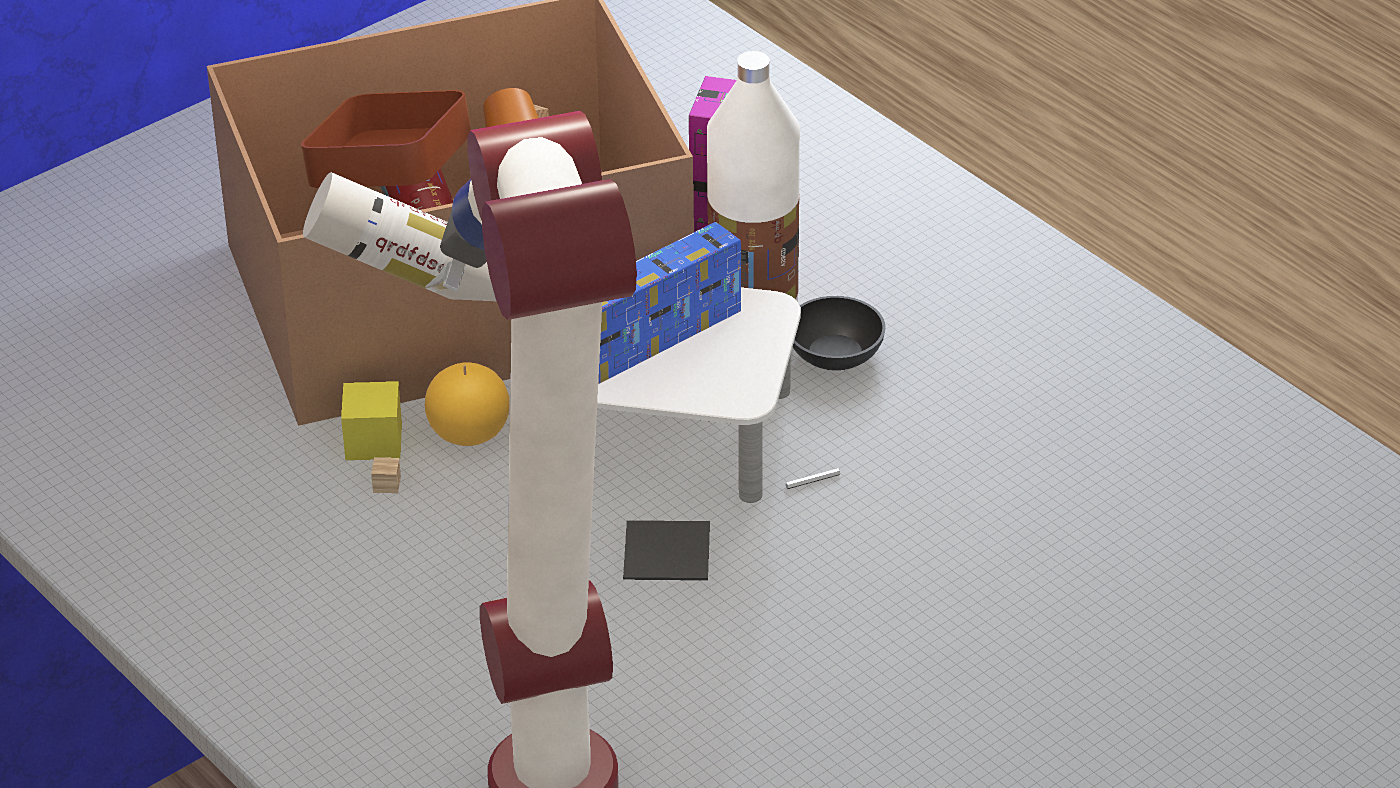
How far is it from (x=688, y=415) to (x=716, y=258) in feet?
0.51

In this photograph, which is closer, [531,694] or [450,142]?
[531,694]

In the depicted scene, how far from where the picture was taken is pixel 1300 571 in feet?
10.43

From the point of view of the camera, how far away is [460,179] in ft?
11.83

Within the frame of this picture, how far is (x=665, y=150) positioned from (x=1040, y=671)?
2.141 feet

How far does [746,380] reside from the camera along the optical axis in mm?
3224

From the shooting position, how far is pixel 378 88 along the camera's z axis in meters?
3.50

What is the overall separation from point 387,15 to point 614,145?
431 millimetres

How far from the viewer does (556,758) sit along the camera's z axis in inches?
114.33

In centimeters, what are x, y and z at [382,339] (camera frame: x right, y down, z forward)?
(-30.0, -5.2, 331.7)

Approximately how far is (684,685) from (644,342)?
34.4 centimetres

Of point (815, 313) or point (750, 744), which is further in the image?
point (815, 313)

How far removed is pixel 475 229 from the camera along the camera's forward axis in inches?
113.18

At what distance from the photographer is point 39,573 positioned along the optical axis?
3.19 m

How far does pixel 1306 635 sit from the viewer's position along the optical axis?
122.60 inches

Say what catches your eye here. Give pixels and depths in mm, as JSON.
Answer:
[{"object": "block", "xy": [371, 420], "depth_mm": 3278}, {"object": "bottle", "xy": [387, 236], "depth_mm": 2976}]

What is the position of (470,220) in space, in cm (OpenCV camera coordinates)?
(-18.8, -14.2, 287.1)

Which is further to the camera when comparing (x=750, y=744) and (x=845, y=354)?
(x=845, y=354)
